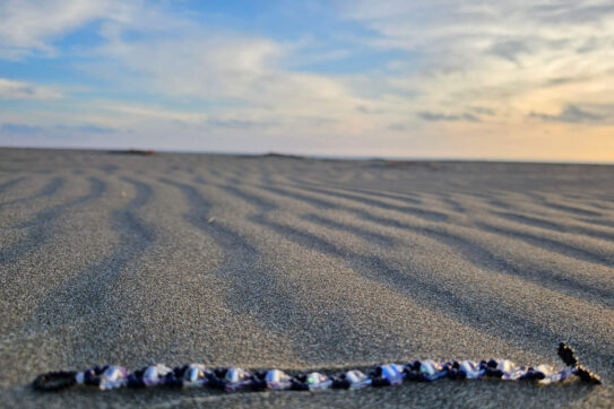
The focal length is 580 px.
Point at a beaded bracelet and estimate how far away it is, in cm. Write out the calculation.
Location: (318, 379)
Endpoints: (33, 383), (594, 374)
Size in the image = √((594 - 33)² + (383 - 374)²) = 561 px
Actual size ≈ 18.5 cm
Depth = focal length × actual size / size in the image = 580 × 18.5 / 561 = 19.1 cm
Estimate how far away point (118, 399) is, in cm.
17.7
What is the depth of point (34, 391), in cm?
17.7
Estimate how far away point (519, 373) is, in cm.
20.1
